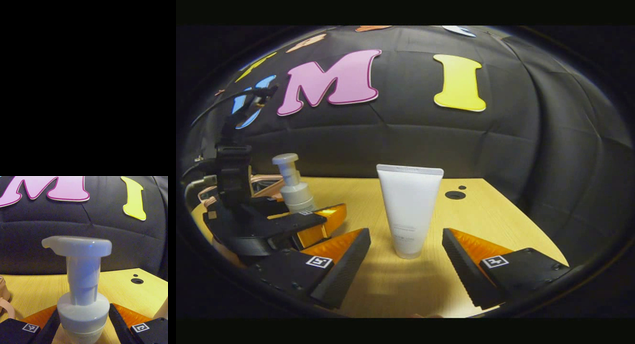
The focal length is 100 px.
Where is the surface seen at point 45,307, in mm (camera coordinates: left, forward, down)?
(101, 212, 139)

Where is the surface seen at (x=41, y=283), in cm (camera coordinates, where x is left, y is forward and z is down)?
(16.0, 33.2, 10.0)

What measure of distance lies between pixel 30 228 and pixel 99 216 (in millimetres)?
251

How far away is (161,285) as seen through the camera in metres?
0.297

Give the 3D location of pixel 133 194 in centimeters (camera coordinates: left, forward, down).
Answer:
(-23.4, 32.3, -36.4)

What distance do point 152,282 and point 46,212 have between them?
1.678 ft

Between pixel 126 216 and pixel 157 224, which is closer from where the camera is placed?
pixel 126 216

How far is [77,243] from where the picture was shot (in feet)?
0.200

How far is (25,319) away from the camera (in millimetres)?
78

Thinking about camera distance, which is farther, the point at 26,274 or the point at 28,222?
the point at 26,274

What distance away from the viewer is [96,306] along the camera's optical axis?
87 millimetres

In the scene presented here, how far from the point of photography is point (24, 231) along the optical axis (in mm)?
280

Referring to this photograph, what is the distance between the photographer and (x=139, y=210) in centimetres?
36.2

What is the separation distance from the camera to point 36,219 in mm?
273

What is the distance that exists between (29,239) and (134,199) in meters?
0.497

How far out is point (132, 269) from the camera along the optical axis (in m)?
0.493

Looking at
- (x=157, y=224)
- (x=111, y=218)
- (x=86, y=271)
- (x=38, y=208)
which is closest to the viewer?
(x=86, y=271)

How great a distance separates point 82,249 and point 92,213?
12.45 inches

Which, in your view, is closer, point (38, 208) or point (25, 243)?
point (38, 208)

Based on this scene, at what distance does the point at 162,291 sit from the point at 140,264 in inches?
10.58

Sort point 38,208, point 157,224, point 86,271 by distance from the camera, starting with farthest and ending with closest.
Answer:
1. point 157,224
2. point 38,208
3. point 86,271

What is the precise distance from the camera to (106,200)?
30.7cm

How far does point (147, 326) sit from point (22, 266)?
0.433 meters
